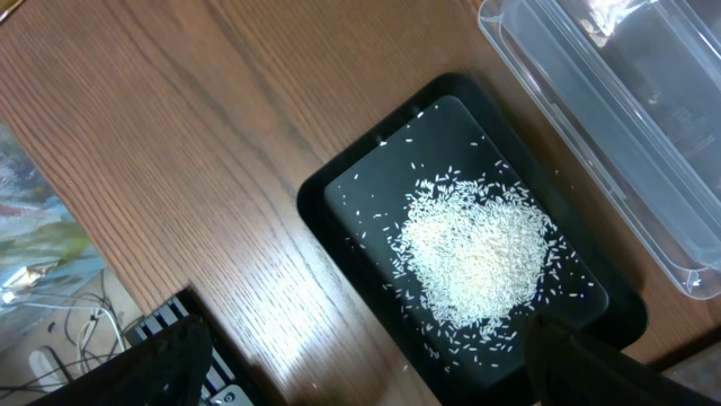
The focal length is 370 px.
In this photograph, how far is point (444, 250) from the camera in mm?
348

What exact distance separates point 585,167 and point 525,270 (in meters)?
0.108

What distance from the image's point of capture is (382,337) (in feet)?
1.187

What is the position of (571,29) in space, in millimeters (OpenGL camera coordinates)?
(184, 153, -320)

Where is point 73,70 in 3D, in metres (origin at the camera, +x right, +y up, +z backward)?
(-0.312, 0.143, -0.390)

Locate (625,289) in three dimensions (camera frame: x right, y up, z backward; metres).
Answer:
(0.235, -0.077, -0.324)

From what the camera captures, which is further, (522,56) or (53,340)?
(53,340)

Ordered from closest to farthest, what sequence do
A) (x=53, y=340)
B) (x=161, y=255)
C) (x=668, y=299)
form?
1. (x=668, y=299)
2. (x=161, y=255)
3. (x=53, y=340)

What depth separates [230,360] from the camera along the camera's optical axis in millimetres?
373

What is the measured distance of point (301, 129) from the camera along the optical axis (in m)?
0.360

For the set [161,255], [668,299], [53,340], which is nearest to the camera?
[668,299]

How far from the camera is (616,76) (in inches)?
12.50

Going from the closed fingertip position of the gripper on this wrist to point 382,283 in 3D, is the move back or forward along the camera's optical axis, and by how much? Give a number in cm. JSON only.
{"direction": "forward", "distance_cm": 26.2}

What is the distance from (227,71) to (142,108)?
101mm

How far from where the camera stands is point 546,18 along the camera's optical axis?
0.323 metres

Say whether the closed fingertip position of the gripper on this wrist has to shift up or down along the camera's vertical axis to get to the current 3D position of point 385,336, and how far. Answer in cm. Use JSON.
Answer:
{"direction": "down", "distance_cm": 9.8}

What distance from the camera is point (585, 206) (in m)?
0.333

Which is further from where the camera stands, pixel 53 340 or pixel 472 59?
pixel 53 340

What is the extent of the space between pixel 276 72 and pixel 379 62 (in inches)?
4.00

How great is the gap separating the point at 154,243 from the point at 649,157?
0.486 m

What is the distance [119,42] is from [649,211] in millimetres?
545

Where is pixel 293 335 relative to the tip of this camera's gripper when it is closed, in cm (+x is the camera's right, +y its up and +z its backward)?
(-7.0, -10.1, -27.8)

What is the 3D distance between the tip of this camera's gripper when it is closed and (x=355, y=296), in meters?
0.274

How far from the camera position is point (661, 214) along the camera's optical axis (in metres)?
0.321

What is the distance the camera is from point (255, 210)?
1.216 feet

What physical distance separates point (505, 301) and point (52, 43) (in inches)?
21.32

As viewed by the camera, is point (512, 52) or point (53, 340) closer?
point (512, 52)
